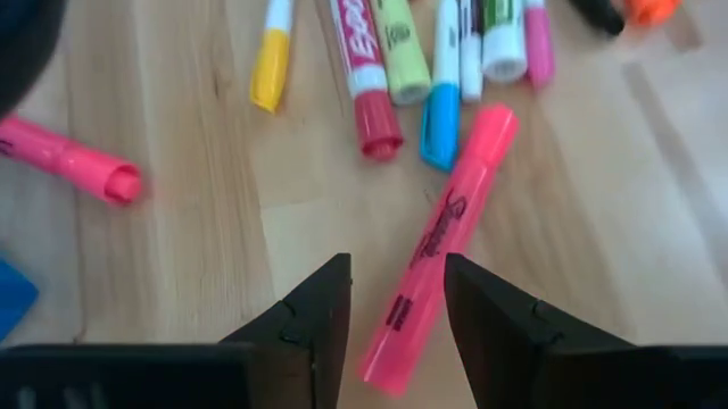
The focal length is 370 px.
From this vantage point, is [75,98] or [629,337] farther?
[75,98]

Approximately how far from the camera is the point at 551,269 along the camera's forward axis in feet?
0.492

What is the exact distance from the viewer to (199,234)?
15.3cm

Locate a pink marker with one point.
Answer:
(438, 245)

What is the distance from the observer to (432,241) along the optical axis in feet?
0.447

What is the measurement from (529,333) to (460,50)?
0.455 feet

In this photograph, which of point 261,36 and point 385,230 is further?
point 261,36

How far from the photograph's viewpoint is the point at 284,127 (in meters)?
0.164

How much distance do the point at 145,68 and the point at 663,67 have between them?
0.801 ft

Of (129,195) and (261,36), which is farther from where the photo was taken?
(261,36)

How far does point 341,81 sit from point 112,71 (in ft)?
0.354

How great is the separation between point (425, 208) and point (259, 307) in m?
0.079

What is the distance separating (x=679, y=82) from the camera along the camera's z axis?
170mm

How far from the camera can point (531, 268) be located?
150mm

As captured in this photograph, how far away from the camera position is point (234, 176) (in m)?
0.159

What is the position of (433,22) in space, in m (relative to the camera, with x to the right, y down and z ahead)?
(0.032, -0.090, 0.176)

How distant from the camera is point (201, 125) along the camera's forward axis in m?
0.164

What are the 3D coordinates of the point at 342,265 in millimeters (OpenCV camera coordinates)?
(-6, 15, 96)
